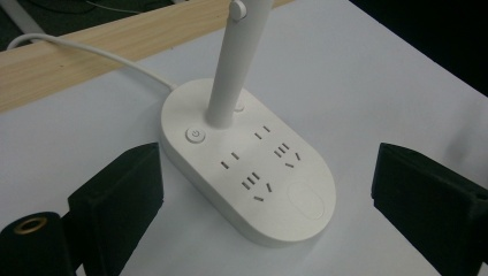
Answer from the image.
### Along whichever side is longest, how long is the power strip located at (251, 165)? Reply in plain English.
In the real world, the longest dimension of the power strip located at (251, 165) is about 17.3 cm.

